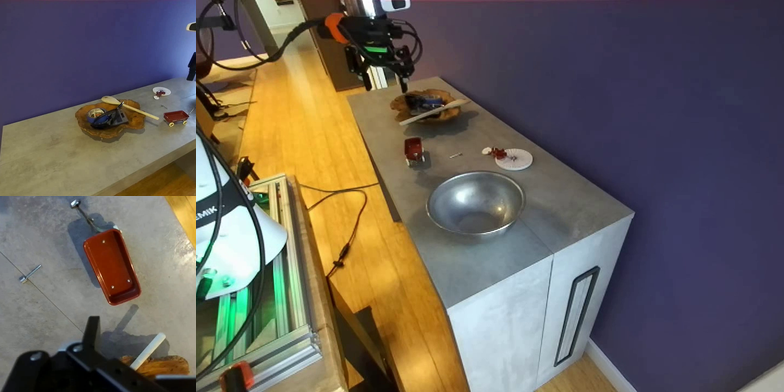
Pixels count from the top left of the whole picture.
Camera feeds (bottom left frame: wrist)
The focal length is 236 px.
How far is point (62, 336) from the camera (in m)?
0.399
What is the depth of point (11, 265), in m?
0.339
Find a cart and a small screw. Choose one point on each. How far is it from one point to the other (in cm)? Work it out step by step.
Cart: at (112, 265), depth ≈ 33.9 cm
Small screw: at (30, 274), depth ≈ 34.5 cm
Offset across the image ≈ 12.1 cm
Depth offset = 34.5 - 33.9 = 0.6 cm
Total distance = √(offset across the image² + depth offset²) = √(12.1² + 0.6²) = 12.1 cm
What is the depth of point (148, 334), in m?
0.409
